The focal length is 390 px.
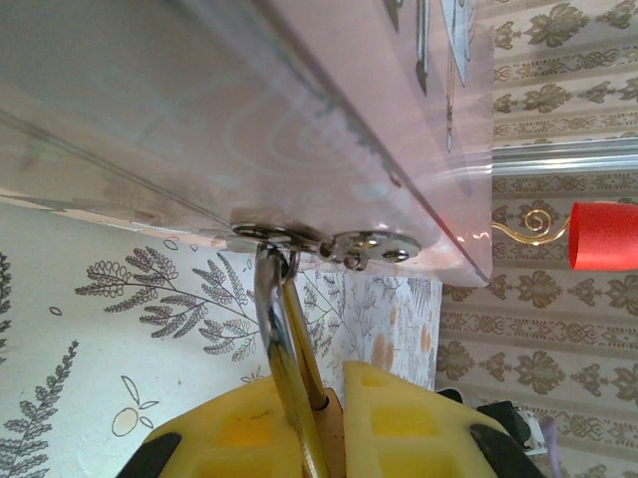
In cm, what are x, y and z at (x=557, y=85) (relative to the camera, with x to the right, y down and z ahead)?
(36.8, -24.2, 60.1)

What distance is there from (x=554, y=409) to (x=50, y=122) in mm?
733

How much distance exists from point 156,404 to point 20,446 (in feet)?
0.126

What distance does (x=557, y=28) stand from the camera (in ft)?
1.688

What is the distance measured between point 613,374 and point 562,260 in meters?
0.194

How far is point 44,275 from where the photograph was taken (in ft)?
0.301

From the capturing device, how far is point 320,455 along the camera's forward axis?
0.068 m

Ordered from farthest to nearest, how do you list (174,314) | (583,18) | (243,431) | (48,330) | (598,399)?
(598,399)
(583,18)
(174,314)
(48,330)
(243,431)

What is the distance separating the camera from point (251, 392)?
75 mm

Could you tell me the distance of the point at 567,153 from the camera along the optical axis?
0.720 m

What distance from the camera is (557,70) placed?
1.888 feet

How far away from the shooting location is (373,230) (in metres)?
0.070

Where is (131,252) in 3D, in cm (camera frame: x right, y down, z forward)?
(-5.6, 0.4, 11.3)

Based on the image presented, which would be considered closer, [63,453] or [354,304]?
[63,453]

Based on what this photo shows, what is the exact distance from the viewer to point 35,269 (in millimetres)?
90

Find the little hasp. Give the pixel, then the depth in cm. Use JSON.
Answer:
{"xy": [335, 243], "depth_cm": 7.6}

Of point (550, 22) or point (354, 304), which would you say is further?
point (550, 22)

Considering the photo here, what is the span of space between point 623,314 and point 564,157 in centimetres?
29.5
